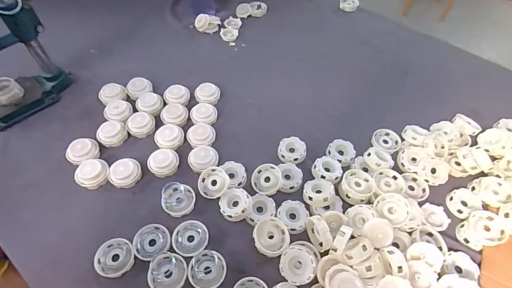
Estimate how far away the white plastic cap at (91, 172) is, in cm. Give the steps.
Endpoints: (74, 174), (108, 174)
Actual size: about 6.7 cm
Size in pixels = 108 - 74 = 34 px
Focal length: about 290 px
Depth = focal length * actual size / size in pixels = 290 * 6.7 / 34 = 57.1 cm
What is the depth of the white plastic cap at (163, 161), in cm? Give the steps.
Endpoints: (146, 163), (179, 163)
Actual size: about 6.6 cm
Size in pixels = 179 - 146 = 33 px
Depth = focal length * actual size / size in pixels = 290 * 6.6 / 33 = 58.0 cm
